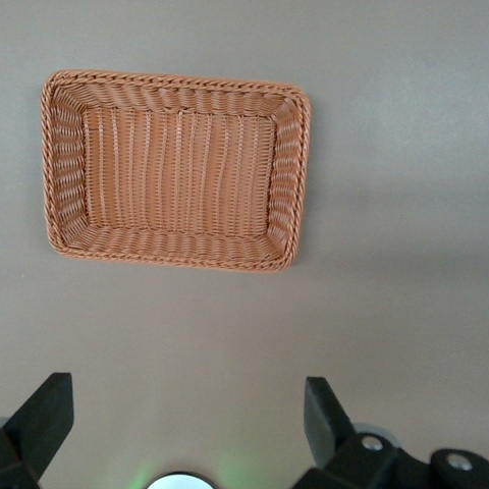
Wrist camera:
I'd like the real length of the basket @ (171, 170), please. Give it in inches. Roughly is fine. 14 inches
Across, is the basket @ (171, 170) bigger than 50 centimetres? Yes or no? no
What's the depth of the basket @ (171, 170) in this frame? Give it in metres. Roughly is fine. 0.58 metres
